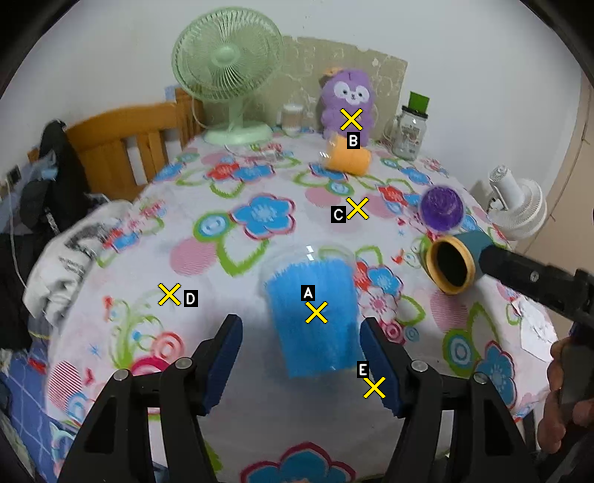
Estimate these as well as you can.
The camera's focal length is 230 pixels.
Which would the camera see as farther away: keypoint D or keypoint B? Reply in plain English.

Keypoint B is the more distant one.

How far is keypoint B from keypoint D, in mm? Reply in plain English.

My estimate is 532 millimeters.

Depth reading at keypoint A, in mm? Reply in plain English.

Estimated at 136 millimeters.

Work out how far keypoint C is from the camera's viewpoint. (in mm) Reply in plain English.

Its depth is about 317 millimeters.

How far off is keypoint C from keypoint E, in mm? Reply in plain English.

It's about 239 millimeters.

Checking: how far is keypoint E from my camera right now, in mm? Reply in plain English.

I'd estimate 155 millimeters.

